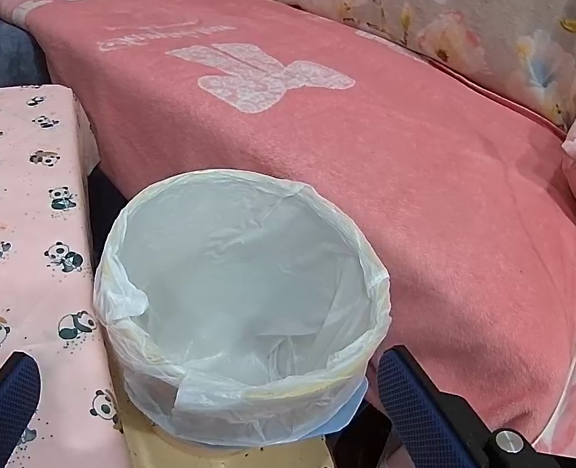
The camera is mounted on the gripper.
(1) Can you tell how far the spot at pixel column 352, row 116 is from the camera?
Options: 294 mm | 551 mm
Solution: 551 mm
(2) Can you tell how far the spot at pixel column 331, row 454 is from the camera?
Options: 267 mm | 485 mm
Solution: 485 mm
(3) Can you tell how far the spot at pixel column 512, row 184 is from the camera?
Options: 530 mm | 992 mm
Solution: 530 mm
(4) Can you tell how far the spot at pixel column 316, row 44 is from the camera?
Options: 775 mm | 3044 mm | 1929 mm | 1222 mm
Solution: 775 mm
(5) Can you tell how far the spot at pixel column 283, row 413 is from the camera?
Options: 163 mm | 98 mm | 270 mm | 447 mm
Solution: 270 mm
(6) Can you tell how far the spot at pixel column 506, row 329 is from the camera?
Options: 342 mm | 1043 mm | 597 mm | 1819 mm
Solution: 342 mm
